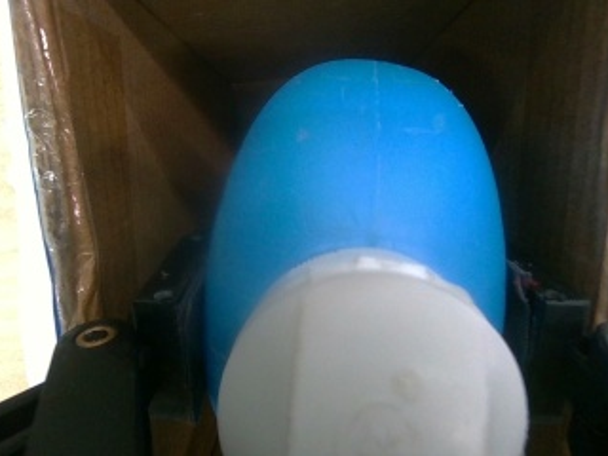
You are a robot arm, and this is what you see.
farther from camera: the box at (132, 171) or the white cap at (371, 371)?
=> Of the box at (132, 171) and the white cap at (371, 371), the more distant from the viewpoint is the box.
